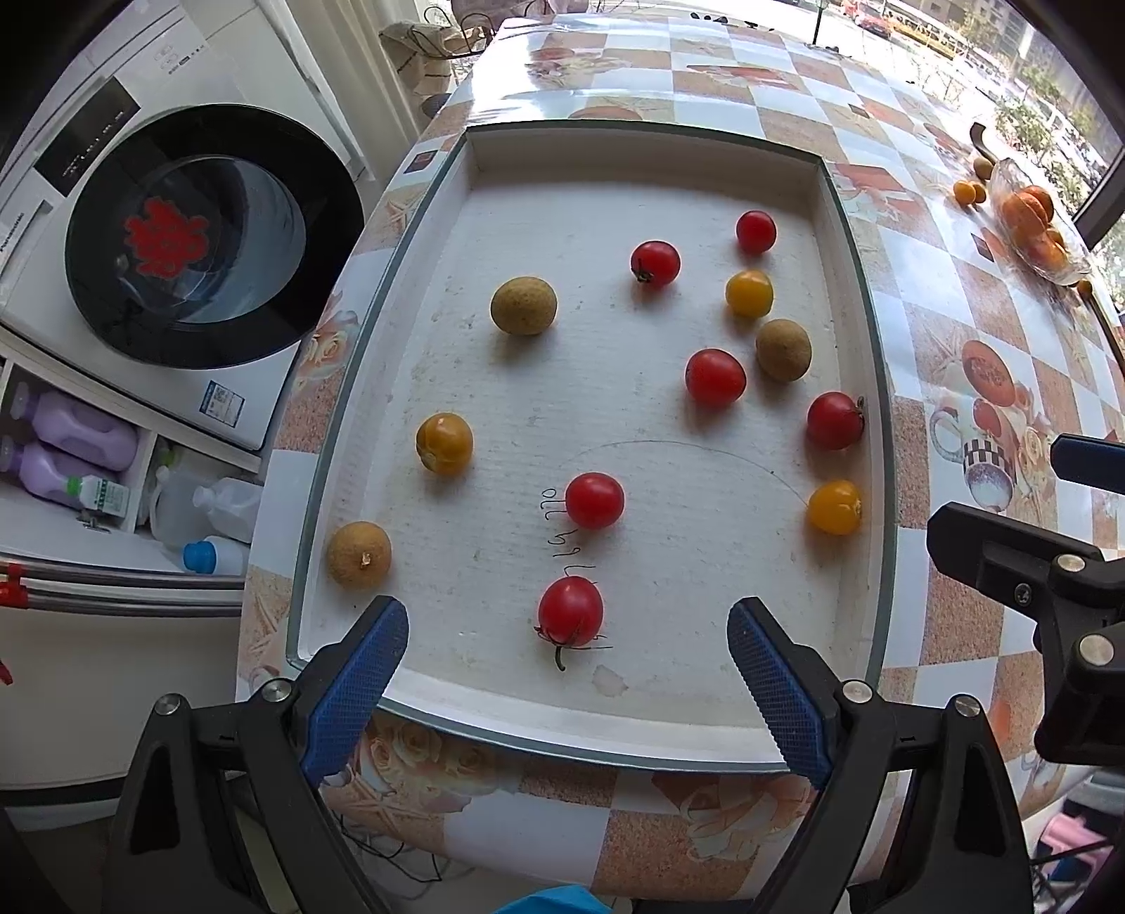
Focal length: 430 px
Measured from the camera's view, what's the offset of the tray seen at 556,201 from the yellow tomato seen at 834,505 in left/right, up/down and forward/back?
0.10 m to the left; 0.16 m up; 0.07 m forward
Starting from the tray seen at 556,201, which way in the image do you go to reach the red cherry tomato seen at 595,496: up or down?
Down
Relative to the yellow tomato seen at 834,505, tell me if the red cherry tomato seen at 595,496 is right or left in the image.
Left
